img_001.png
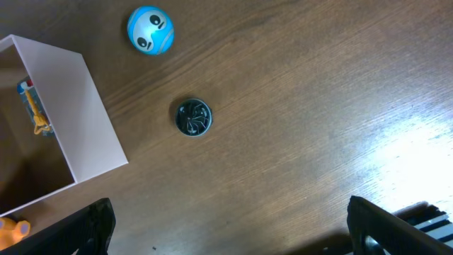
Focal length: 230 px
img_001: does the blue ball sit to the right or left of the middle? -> Left.
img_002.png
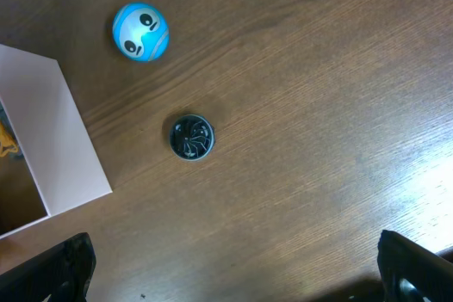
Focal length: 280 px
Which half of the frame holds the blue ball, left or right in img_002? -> Left.
